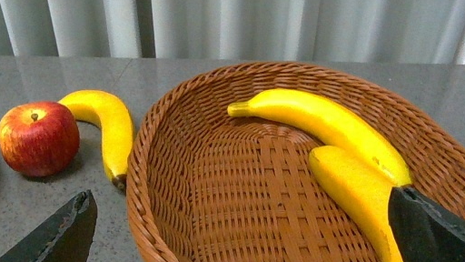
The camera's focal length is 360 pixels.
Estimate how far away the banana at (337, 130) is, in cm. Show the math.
True size ~ 16.1 cm
Edges: (253, 96), (401, 157)
Size in the image = sqrt((401 - 253)**2 + (157 - 96)**2) = 160 px
Depth = focal length * true size / size in the image = 360 * 16.1 / 160 = 36.2 cm
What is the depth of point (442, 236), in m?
0.078
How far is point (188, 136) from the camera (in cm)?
36.8
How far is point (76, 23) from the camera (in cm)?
64.2
